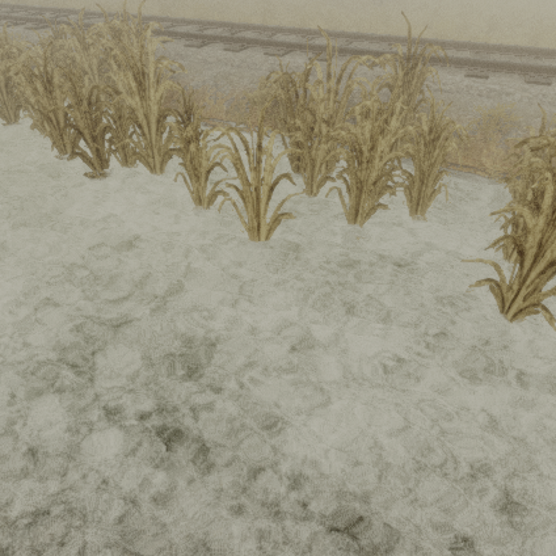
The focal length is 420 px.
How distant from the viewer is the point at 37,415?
330 cm

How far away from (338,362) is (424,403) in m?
0.74

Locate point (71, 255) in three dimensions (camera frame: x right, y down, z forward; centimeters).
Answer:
(-240, -28, 482)

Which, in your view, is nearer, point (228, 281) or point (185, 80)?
point (228, 281)

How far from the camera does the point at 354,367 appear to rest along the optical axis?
12.2 feet

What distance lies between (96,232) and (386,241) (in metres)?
3.58

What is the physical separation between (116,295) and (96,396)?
3.90ft

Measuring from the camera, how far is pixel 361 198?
4.75 metres

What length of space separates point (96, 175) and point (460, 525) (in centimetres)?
616

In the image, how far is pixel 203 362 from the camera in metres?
3.71

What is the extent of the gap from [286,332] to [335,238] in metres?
1.64

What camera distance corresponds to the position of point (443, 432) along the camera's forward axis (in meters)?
3.29

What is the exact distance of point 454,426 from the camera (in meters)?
3.33

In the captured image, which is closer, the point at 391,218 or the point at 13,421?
the point at 13,421

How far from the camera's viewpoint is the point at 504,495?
298 centimetres

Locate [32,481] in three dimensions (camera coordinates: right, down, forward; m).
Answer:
(-1.66, 1.35, 2.93)

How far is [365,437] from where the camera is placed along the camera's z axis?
10.6 feet

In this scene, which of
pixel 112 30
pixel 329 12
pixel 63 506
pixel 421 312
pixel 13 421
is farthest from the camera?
pixel 329 12

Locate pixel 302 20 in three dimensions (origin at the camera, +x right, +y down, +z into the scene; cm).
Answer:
(74, -791, 1215)

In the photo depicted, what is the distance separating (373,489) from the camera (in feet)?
9.75

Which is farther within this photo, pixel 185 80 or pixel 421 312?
pixel 185 80

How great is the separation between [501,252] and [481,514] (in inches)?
119

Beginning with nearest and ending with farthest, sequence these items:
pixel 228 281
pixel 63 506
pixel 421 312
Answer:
pixel 63 506 < pixel 421 312 < pixel 228 281
